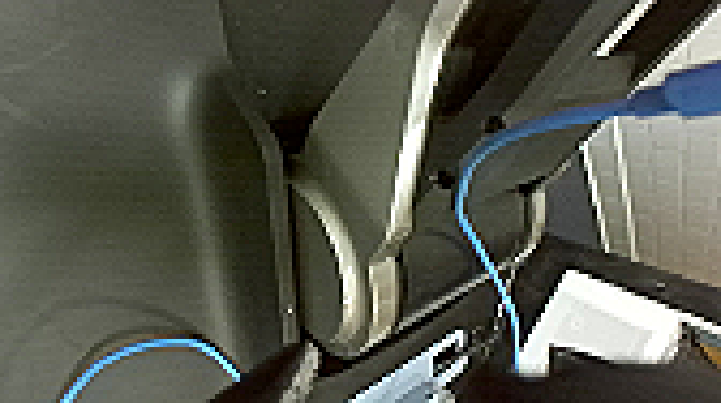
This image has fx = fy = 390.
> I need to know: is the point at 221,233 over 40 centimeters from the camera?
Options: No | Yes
No
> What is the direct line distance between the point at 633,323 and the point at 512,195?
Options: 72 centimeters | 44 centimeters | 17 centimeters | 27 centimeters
72 centimeters
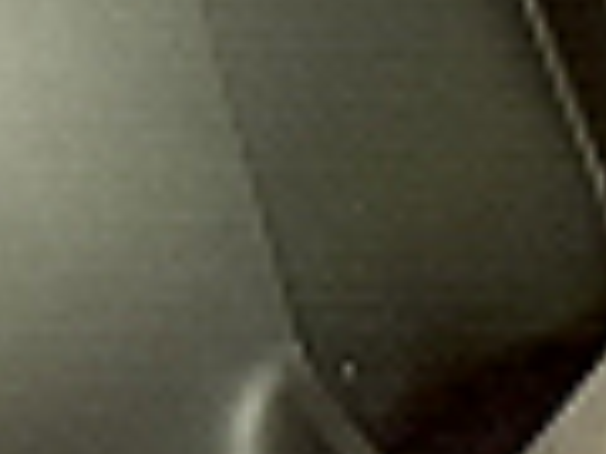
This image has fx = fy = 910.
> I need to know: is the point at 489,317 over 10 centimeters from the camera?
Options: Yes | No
Yes
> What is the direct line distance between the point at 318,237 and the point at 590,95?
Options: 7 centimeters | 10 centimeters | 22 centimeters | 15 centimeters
15 centimeters
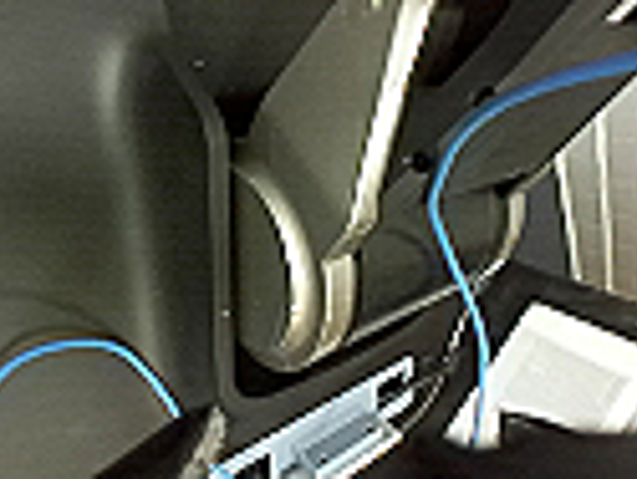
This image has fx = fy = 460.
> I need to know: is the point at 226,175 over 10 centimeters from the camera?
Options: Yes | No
Yes
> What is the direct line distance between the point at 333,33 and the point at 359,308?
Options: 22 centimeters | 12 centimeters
12 centimeters
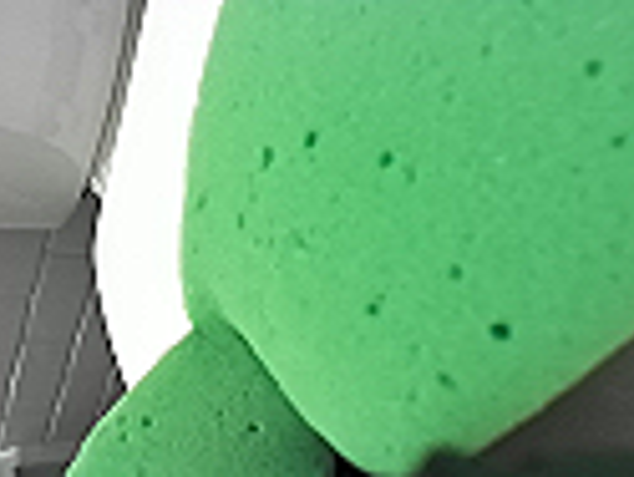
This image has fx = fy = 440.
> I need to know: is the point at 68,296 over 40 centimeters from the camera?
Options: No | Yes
Yes
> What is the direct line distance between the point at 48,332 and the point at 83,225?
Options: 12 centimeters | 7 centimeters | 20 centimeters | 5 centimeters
20 centimeters
